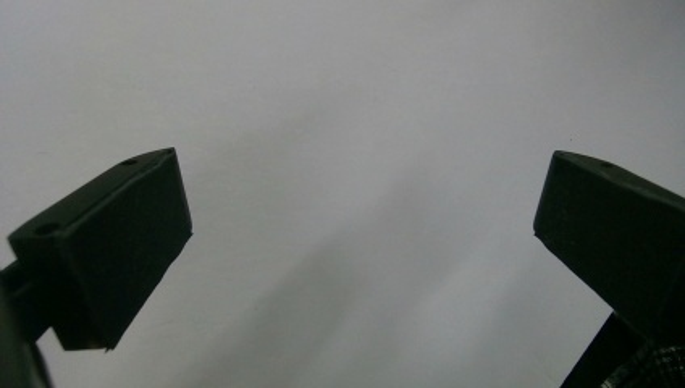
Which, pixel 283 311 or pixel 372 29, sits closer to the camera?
pixel 283 311

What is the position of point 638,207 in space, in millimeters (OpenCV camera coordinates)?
(51, 2, 60)

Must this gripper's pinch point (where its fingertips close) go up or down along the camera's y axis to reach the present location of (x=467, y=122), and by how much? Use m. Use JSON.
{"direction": "up", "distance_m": 0.034}

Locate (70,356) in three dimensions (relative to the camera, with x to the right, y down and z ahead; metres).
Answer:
(-0.103, 0.061, 0.132)

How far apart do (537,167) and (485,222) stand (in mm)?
44

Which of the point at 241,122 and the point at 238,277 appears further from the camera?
the point at 241,122

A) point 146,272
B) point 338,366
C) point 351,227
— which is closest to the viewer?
point 146,272

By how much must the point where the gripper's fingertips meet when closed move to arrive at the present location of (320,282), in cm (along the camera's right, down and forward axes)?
(-1.4, 4.1, 4.0)

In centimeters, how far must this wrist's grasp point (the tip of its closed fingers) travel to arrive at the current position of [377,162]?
6.9

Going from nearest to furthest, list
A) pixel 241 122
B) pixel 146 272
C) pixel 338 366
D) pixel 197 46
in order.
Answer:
pixel 146 272 < pixel 338 366 < pixel 241 122 < pixel 197 46

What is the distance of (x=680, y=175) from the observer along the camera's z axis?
0.176 m

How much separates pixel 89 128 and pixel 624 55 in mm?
309

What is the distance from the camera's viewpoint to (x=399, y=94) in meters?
0.194

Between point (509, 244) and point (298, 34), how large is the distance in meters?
0.167

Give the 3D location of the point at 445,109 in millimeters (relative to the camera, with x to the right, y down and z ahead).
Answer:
(56, -46, 191)

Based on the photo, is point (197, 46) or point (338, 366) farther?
point (197, 46)

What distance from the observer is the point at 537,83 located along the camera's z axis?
201 mm

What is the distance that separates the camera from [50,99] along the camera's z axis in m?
0.186

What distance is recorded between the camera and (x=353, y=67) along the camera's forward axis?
202mm

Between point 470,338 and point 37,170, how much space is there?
0.691ft

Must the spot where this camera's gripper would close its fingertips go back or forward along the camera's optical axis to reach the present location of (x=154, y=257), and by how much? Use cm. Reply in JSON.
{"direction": "back", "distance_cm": 2.9}

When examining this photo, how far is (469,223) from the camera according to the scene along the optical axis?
16.1 cm

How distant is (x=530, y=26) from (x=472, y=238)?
0.155 metres

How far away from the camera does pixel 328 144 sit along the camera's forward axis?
0.585 ft

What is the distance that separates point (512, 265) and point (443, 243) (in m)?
0.031

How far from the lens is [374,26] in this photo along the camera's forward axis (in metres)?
0.218

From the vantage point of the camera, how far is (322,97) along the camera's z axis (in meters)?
0.192
